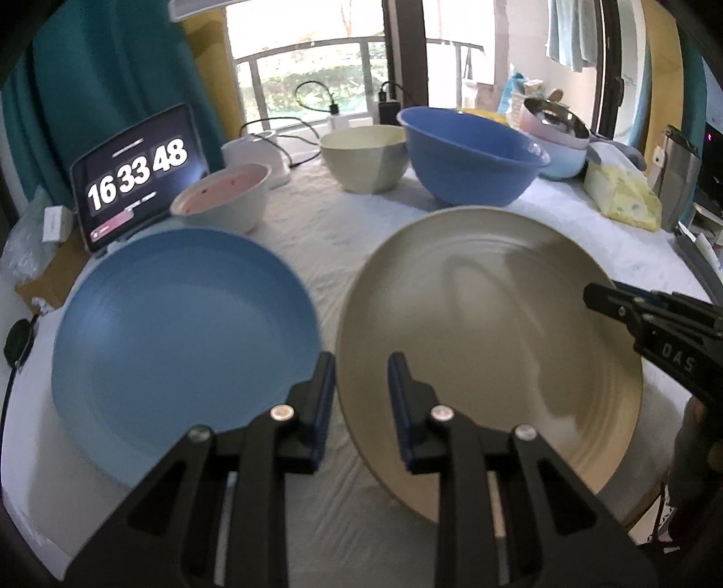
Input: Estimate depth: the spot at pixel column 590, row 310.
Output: about 14.1 cm
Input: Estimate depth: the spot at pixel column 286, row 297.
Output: about 18.3 cm
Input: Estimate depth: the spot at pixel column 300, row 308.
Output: about 17.6 cm
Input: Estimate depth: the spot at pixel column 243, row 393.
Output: about 14.6 cm
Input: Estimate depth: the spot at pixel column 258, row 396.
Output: about 14.6 cm
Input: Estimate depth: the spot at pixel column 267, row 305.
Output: about 18.5 cm
